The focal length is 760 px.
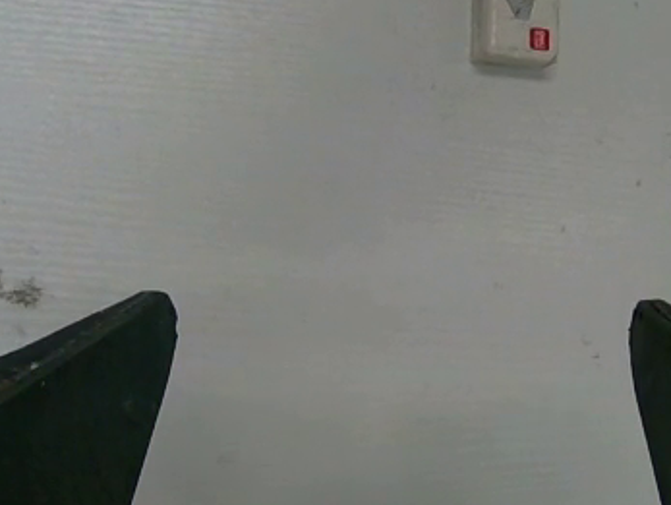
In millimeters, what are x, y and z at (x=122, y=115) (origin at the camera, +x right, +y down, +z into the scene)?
(-71, -46, 262)

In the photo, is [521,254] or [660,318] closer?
[660,318]

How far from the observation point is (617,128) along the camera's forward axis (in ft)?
0.970

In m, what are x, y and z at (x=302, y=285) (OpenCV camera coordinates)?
(-0.011, 0.012, 0.276)

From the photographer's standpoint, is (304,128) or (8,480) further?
(304,128)

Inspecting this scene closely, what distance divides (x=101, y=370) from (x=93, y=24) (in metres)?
0.170

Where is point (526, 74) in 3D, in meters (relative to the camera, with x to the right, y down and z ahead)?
(0.075, -0.070, 0.288)

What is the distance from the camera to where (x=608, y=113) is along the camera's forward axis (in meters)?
0.295

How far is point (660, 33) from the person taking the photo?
29.8 cm

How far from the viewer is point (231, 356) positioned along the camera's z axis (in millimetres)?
273

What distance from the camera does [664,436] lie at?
0.406 ft

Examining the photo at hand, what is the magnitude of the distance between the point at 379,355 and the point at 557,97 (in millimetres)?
122

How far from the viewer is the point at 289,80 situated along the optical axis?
0.272 meters

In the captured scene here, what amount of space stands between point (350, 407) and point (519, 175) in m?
0.109

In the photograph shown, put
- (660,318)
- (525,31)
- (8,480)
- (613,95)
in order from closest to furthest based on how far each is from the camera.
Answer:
(8,480) < (660,318) < (525,31) < (613,95)

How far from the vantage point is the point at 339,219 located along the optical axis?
10.92 inches

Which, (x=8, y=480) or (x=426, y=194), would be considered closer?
(x=8, y=480)

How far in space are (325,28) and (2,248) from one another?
0.432ft

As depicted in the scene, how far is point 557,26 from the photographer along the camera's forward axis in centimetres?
27.4

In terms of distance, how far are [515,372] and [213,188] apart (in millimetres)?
134

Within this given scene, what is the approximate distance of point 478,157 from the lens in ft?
0.937

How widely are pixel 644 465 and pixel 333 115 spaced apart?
0.631 ft

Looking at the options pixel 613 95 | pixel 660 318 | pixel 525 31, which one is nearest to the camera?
pixel 660 318
